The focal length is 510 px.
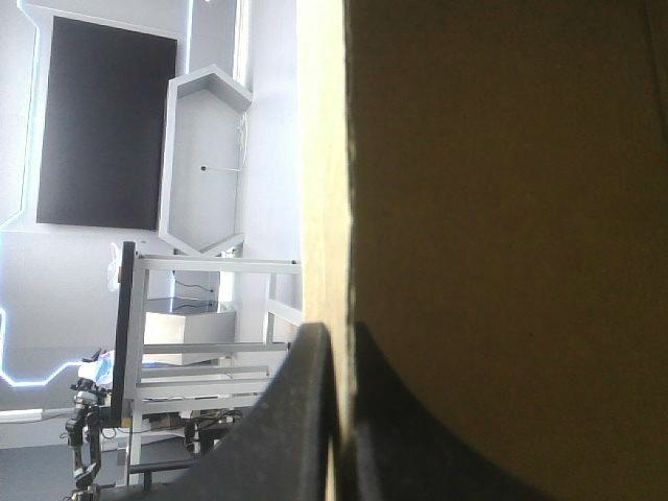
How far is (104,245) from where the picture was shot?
3.801 m

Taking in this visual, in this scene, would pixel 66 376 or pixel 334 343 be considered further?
pixel 66 376

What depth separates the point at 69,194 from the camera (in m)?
3.765

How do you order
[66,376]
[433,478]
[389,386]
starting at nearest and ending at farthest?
[433,478], [389,386], [66,376]

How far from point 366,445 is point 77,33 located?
14.868ft

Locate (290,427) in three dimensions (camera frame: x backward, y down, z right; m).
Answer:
(-0.076, 0.030, -0.006)

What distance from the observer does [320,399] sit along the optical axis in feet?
0.284

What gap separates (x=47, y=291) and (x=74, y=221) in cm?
52.1

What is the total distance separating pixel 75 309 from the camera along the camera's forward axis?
145.31 inches

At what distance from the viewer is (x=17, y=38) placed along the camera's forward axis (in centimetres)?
381.1

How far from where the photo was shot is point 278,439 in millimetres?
73

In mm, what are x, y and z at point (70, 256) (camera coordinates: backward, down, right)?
(-3728, 226, -1857)

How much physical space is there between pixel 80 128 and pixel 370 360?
166.65 inches

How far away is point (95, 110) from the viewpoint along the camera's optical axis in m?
3.892

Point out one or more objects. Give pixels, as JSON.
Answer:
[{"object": "brown board", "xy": [501, 209]}]

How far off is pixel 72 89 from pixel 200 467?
14.261 ft

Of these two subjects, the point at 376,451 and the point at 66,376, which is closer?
the point at 376,451

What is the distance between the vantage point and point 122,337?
10.003 feet
